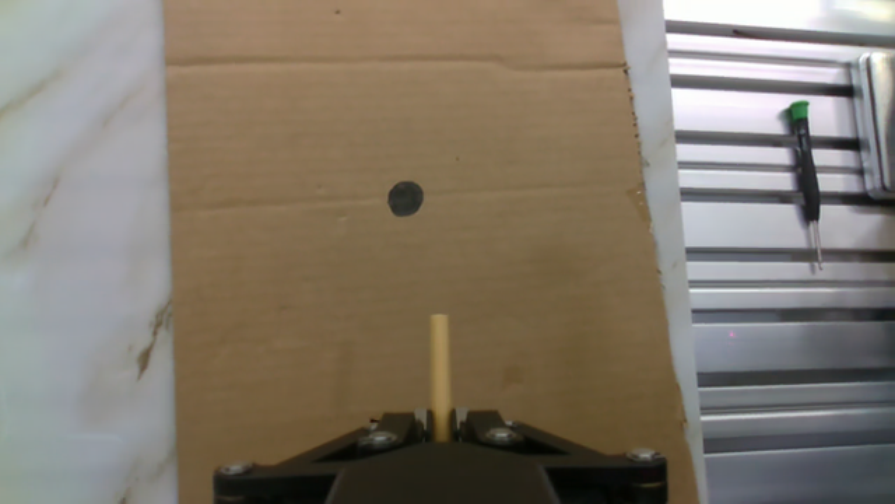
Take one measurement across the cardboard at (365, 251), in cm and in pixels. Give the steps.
True span ≈ 28.7 cm
Opposite edges: (174, 252), (654, 250)
Span in pixels = sqrt((654 - 174)^2 + (252 - 250)^2) = 480 px
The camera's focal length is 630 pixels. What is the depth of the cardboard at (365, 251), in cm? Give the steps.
Distance = focal length * true span / span in pixels = 630 * 28.7 / 480 = 37.7 cm
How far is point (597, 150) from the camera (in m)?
0.41
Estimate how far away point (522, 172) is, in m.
0.39
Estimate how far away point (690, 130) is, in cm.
42.8
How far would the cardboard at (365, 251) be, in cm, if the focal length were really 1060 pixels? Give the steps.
Distance = focal length * true span / span in pixels = 1060 * 28.7 / 480 = 63.4 cm
